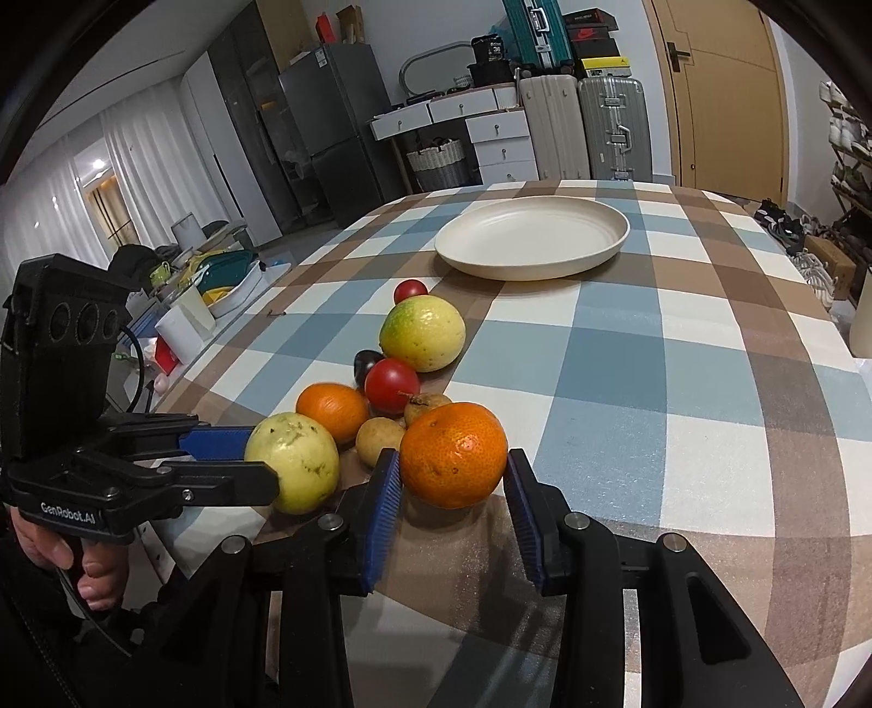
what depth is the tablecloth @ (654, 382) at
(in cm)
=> around 17 cm
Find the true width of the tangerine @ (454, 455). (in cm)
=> around 4 cm
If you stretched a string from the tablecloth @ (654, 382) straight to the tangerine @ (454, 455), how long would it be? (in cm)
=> around 13 cm
